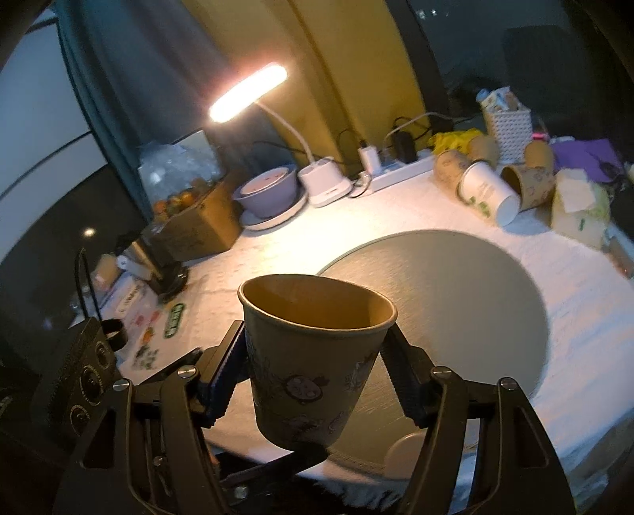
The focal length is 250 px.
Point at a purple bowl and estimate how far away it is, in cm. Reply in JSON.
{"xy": [269, 193], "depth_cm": 50.8}
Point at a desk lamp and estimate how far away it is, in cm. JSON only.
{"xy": [322, 178], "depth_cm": 54.6}
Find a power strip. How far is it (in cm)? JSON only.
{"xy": [397, 172], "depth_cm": 47.9}
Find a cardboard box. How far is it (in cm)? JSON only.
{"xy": [208, 227], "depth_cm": 50.7}
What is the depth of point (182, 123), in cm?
53.7
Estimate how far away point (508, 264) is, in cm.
22.3
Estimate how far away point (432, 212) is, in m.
0.37
